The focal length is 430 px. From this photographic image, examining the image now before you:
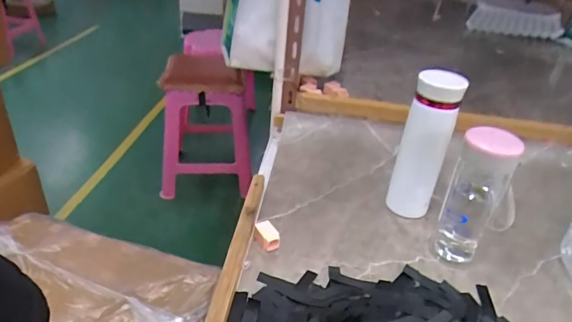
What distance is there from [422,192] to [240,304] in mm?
360

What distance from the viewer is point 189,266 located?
817 mm

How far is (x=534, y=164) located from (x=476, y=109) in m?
0.198

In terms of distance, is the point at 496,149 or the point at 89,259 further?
the point at 89,259

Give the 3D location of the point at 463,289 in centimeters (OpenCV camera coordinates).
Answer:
(22.5, 16.4, 54.6)

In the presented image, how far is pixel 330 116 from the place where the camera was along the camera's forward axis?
0.901 metres

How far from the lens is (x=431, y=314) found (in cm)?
42.8

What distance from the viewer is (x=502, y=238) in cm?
64.7

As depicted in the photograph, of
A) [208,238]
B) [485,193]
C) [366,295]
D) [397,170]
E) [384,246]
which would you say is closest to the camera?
[366,295]

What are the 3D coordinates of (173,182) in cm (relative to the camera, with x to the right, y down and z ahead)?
(-44.8, 8.7, 171.4)

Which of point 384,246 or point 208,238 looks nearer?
point 384,246

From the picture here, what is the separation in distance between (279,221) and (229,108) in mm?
1044

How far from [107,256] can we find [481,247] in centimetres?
65.8

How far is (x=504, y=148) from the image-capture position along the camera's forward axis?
0.502 meters

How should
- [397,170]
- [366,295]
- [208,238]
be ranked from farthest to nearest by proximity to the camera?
[208,238]
[397,170]
[366,295]

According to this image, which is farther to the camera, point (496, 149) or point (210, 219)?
point (210, 219)

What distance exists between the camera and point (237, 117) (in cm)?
164.3

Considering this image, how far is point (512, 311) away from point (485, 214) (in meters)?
0.121

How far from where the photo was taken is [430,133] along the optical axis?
0.610 m

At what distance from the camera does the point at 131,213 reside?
1833 mm

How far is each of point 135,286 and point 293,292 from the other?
0.363m

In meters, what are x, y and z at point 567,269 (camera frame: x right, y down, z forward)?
(0.368, 0.142, 0.562)

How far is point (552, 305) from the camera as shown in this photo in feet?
1.766
